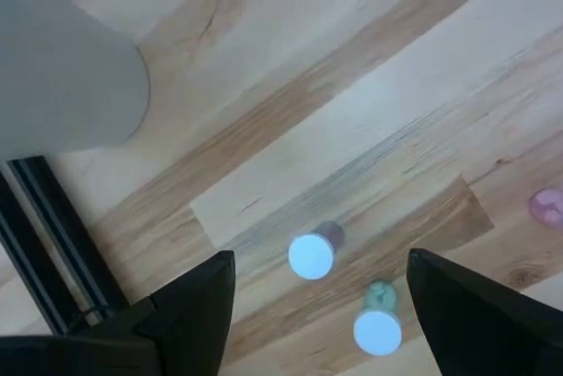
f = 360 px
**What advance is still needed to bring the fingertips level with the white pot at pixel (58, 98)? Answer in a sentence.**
The white pot at pixel (58, 98) lies ahead of the gripper tips, along the gripper axis, by 12.1 centimeters.

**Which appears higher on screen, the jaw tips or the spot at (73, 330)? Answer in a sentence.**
In the image, the jaw tips appear higher than the spot at (73, 330).

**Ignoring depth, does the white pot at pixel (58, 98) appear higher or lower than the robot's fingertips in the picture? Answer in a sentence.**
The white pot at pixel (58, 98) is higher in the picture.

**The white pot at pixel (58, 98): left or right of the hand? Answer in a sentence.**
The white pot at pixel (58, 98) lies to the gripper's left.

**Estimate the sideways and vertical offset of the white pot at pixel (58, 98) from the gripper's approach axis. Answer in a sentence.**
The sideways and vertical offset from the gripper's axis to the white pot at pixel (58, 98) is 14.6 centimeters to the left and 4.2 centimeters up.

